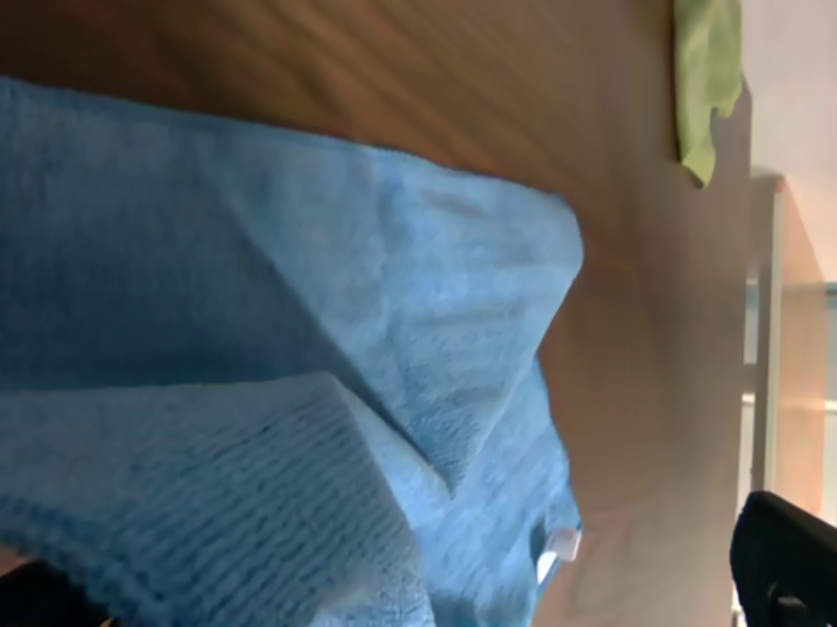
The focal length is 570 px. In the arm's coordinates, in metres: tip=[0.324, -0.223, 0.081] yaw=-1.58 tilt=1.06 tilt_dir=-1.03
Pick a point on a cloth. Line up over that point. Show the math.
Cloth: at (228, 307)
Going straight down, the gripper lands at: (159, 448)
Error right in the picture ≈ 0.017 m
Error up in the picture ≈ 0.037 m
Picture right, in the arm's axes = (cos(yaw), sin(yaw)) = (cos(-1.58), sin(-1.58)) = (-0.009, -1.000)
Picture up, in the arm's axes = (-sin(yaw), cos(yaw)) = (1.000, -0.009)
Move = error right × picture right + error up × picture up = 0.017 × (-0.009, -1.000) + 0.037 × (1.000, -0.009) = (0.037, -0.017) m
New position = tip + move = (0.324, -0.223) + (0.037, -0.017) = (0.361, -0.240) m
Distance to move = √(0.037² + (-0.017)²) = 0.041 m
Lined up already (within 0.02 m)? 0.041 ≥ 0.02, so no
